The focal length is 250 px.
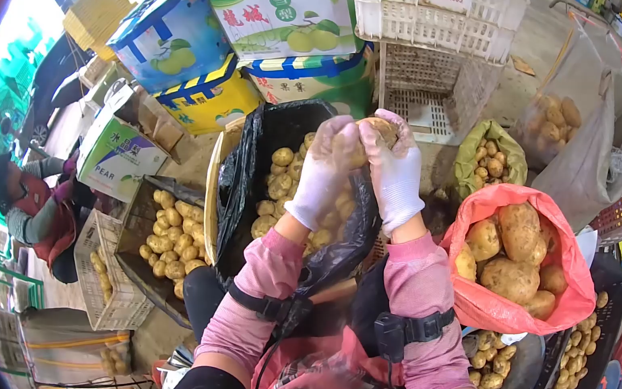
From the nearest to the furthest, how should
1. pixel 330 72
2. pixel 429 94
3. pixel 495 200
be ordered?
1. pixel 495 200
2. pixel 330 72
3. pixel 429 94

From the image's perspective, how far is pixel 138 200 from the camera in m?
0.901

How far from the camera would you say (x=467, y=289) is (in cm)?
29.6

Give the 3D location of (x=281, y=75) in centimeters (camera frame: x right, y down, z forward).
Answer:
(-11.0, -41.8, 79.6)

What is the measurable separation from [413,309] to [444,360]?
0.293ft

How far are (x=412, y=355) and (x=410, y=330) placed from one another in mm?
43

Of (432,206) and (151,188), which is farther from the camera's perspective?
(151,188)

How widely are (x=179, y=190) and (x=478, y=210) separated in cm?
90.0

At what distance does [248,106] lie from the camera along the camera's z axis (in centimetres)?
100.5

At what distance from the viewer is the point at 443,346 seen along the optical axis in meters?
0.239

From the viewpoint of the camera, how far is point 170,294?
0.747 m

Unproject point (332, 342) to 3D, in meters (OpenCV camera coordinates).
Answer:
(0.049, 0.397, 0.581)

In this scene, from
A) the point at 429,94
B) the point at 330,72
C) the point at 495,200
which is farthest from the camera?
the point at 429,94

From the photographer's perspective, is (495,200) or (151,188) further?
(151,188)

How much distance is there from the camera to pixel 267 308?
309mm

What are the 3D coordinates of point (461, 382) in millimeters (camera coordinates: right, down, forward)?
(177, 231, 194)

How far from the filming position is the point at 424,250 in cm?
27.2

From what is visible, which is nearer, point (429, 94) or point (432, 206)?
point (432, 206)

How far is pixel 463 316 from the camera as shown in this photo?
33.9 cm

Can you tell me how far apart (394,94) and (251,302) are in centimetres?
100.6

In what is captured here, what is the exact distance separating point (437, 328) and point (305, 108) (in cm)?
56.3

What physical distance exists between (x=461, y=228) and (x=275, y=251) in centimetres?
26.0

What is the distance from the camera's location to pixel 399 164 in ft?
0.911
